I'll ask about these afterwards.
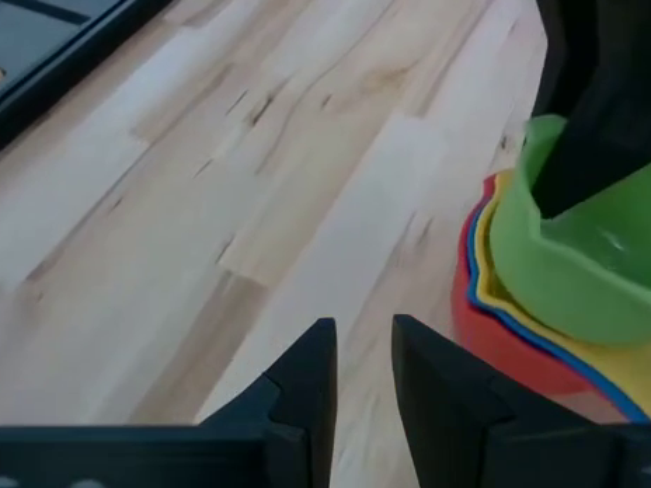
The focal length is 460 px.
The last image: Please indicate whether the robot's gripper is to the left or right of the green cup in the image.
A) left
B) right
A) left
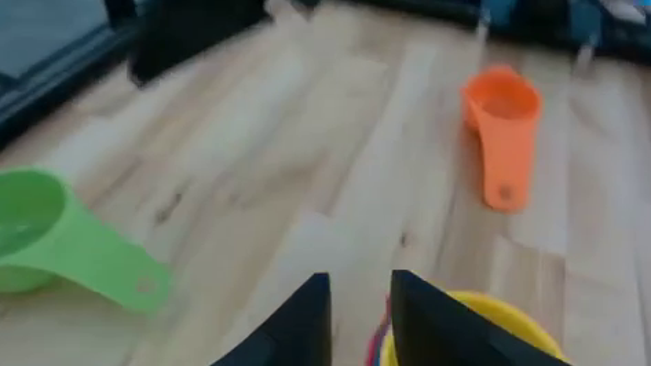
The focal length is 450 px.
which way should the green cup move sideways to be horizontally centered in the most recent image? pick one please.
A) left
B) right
B) right
